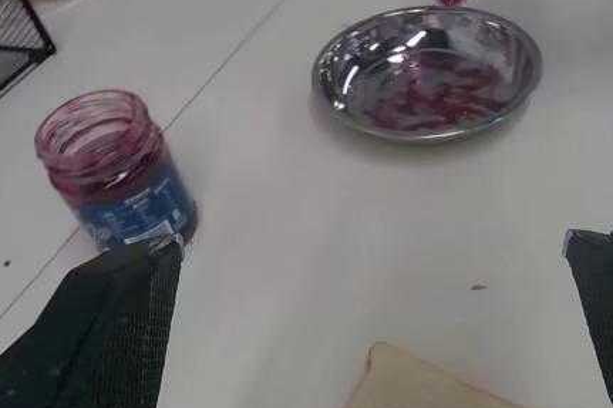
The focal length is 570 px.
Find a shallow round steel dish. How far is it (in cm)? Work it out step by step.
Pixel: (420, 74)
Edge pixels: (313, 75), (539, 75)
Apparent span = 539 − 313 = 226 px
Physical span ≈ 13.7 cm
Depth = focal length × physical span ÷ apparent span = 570 × 13.7 ÷ 226 = 34.6 cm
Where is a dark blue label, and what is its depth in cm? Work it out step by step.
Pixel: (161, 209)
Edge pixels: (94, 239), (185, 192)
Apparent span = √((185 − 94)² + (239 − 192)²) = 102 px
Physical span ≈ 5.1 cm
Depth = focal length × physical span ÷ apparent span = 570 × 5.1 ÷ 102 = 28.5 cm
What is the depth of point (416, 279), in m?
0.27
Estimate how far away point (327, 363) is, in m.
0.25
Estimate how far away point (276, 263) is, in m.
0.29
